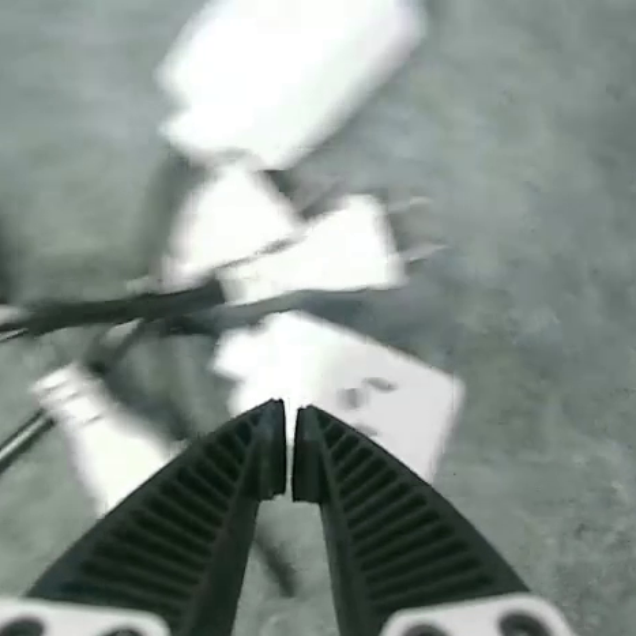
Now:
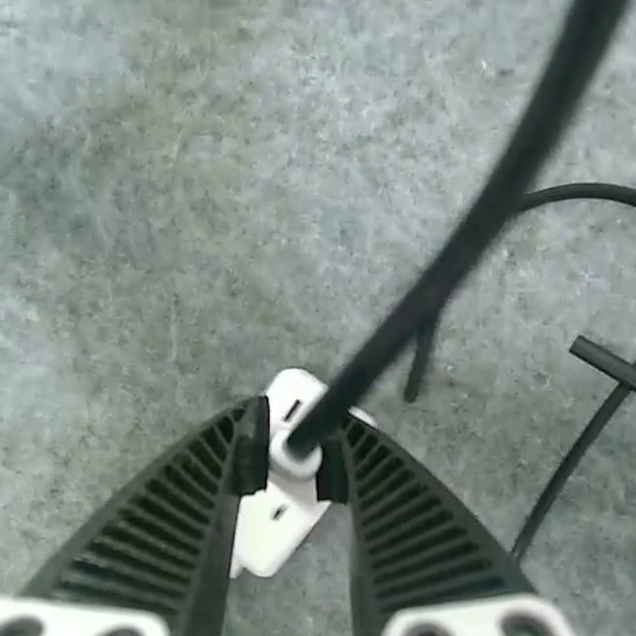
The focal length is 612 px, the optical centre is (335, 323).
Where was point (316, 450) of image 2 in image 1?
moved
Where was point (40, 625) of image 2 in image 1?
on the gripper
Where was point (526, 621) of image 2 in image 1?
on the gripper
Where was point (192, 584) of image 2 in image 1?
on the gripper
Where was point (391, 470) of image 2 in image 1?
on the gripper
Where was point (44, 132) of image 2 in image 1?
out of view
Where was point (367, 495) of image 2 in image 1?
on the gripper
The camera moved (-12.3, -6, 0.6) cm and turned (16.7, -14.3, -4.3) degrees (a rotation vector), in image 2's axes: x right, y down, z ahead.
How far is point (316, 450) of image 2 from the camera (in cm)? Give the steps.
Match in image 1: it moved, so can't triangulate
Depth ≈ 12.2 cm
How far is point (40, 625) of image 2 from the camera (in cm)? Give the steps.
Match in image 1: it moves with the camera, so can't triangulate
Depth ≈ 7.1 cm
